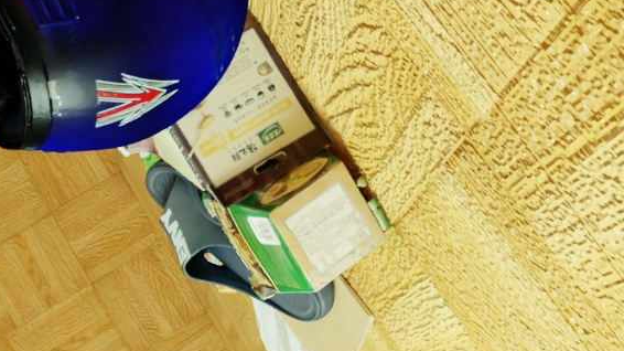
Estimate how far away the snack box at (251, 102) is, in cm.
87.5
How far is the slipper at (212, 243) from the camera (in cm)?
114.1
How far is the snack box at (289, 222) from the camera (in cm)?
86.4
